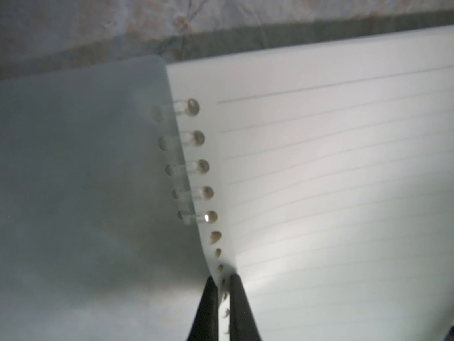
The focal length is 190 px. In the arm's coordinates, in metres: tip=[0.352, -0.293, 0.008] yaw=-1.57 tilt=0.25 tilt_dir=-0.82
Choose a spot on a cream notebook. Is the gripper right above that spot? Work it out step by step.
Cream notebook: at (341, 199)
Going straight down, the gripper lands at: (224, 280)
Gap right in the picture ≈ 0.055 m
Gap up in the picture ≈ 0.038 m
Picture right, in the arm's axes = (cos(yaw), sin(yaw)) = (cos(-1.57), sin(-1.57)) = (0.001, -1.000)
Picture up, in the arm's axes = (-sin(yaw), cos(yaw)) = (1.000, 0.001)
Move = gap right * picture right + gap up * picture up = 0.055 * (0.001, -1.000) + 0.038 * (1.000, 0.001) = (0.038, -0.055) m
Goal = tip + move = (0.352, -0.293) + (0.038, -0.055) = (0.390, -0.348) m
Distance to move = sqrt(0.038^2 + (-0.055)^2) = 0.067 m
Lined up (within 0.02 m)? 0.067 >= 0.02, so no
